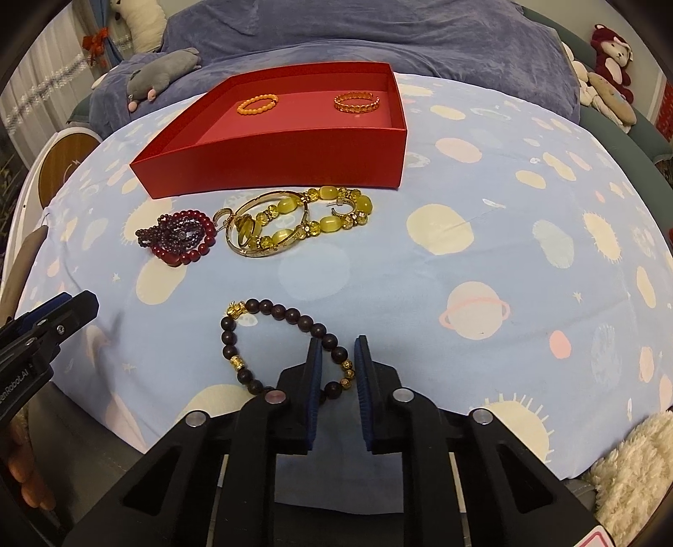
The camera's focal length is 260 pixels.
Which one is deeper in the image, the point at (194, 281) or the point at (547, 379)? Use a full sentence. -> Given the point at (547, 379) and the point at (194, 281), the farther one from the lens is the point at (194, 281).
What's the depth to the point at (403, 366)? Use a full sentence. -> Relative to the camera, the point at (403, 366) sits at a depth of 0.120 metres.
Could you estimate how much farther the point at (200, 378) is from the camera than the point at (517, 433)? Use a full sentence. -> The camera's distance to the point at (200, 378) is greater than its distance to the point at (517, 433) by 0.029 metres.
